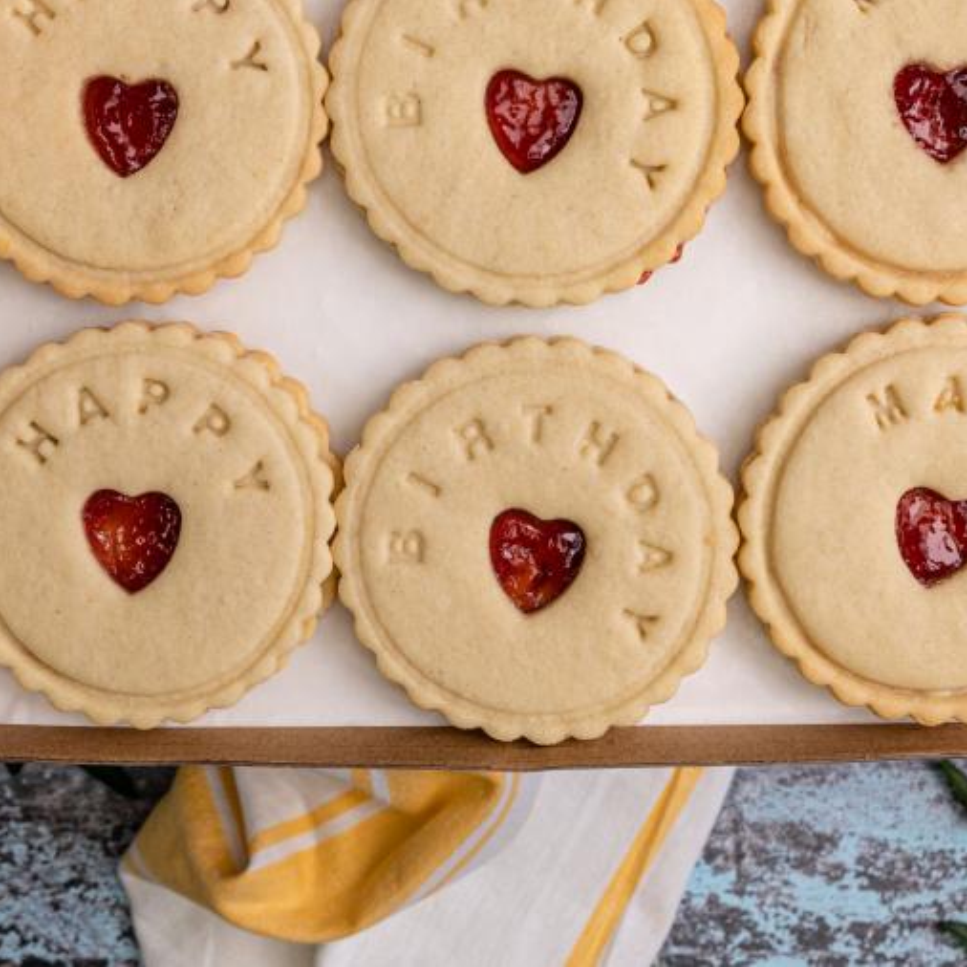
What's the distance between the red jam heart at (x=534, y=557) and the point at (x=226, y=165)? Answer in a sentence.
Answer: Going straight from the red jam heart at (x=534, y=557) to the point at (x=226, y=165) covers 8.7 cm.
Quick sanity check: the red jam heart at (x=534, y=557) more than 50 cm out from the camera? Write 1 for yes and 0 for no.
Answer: 0
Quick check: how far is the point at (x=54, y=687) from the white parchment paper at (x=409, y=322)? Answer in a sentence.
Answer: Measured in 3D, the distance from the point at (x=54, y=687) to the white parchment paper at (x=409, y=322) is 9.0 cm.
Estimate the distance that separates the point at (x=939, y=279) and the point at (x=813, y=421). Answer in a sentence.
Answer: The 3D distance between the point at (x=939, y=279) and the point at (x=813, y=421) comes to 3.3 cm.
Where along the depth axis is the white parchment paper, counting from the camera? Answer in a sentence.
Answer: Looking through the camera, the white parchment paper is about 36.1 cm away.
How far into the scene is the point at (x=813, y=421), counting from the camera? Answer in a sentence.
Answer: The camera sees the point at (x=813, y=421) at a depth of 35.3 cm.
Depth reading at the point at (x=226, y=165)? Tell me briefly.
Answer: The point at (x=226, y=165) is at a depth of 34.9 cm.
